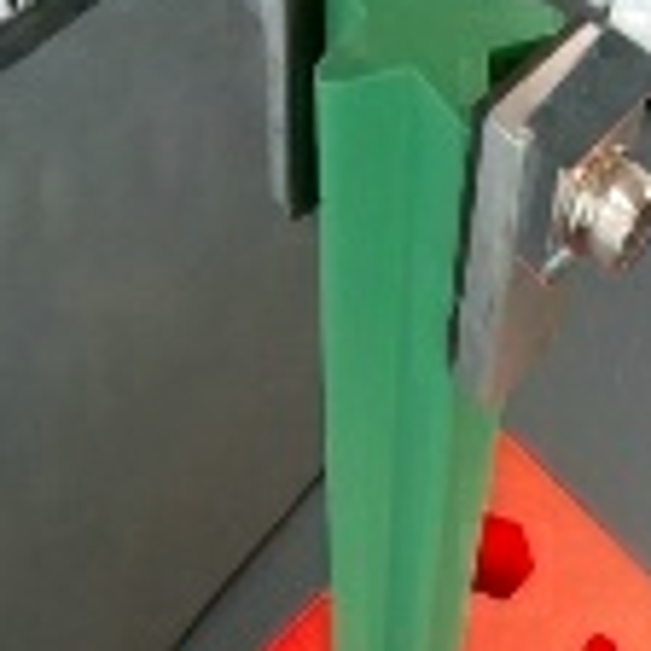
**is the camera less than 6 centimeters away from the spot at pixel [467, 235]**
Nope.

